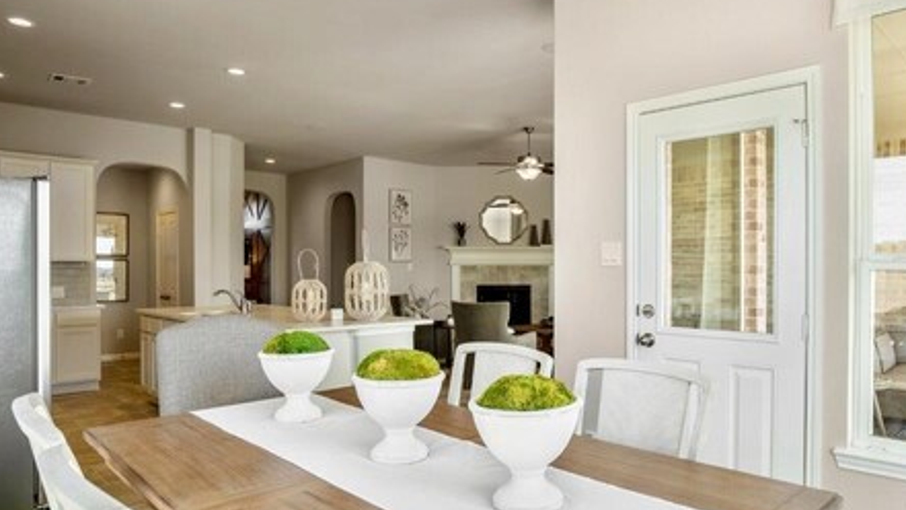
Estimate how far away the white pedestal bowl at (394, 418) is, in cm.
150.0
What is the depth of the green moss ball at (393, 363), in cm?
150.5
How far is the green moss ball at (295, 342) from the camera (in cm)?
189.7
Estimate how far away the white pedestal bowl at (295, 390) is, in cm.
189.9
